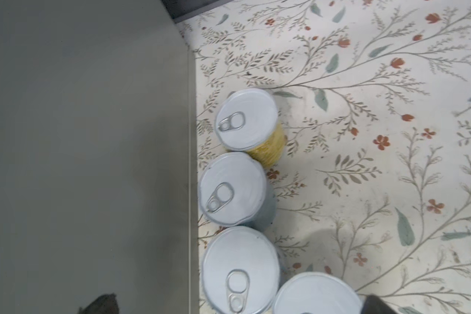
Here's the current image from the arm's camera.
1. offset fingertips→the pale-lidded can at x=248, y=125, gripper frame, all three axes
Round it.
1 inch to the right, 0 inches up and 8 inches forward
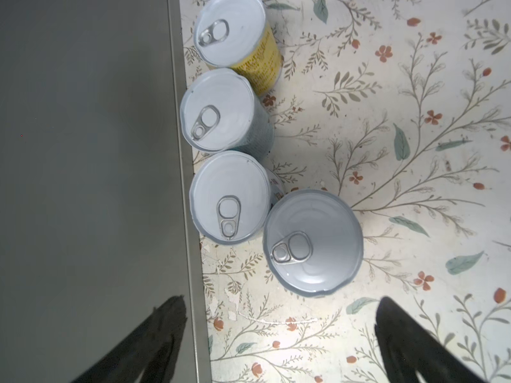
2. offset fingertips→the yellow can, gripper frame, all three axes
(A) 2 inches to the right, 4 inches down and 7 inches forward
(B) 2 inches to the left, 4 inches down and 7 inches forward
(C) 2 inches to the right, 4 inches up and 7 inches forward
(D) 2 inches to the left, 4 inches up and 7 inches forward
D
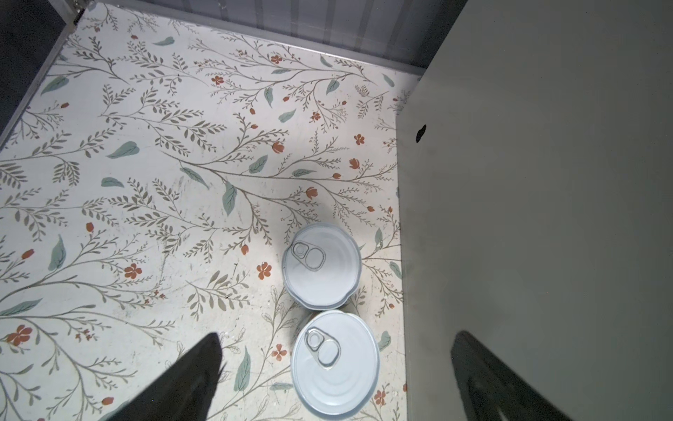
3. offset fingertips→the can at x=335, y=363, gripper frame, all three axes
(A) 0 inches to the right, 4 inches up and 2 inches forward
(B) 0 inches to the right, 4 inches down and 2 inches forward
B
